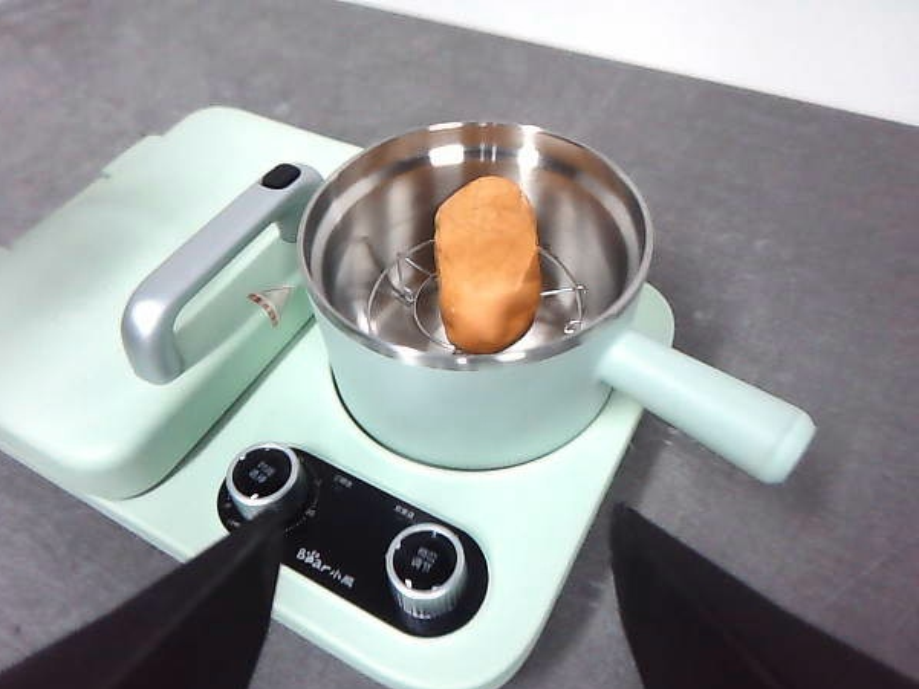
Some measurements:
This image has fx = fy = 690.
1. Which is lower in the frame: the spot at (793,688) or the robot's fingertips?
the spot at (793,688)
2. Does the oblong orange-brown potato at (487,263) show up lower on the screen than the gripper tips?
nope
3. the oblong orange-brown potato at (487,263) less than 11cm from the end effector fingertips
nope
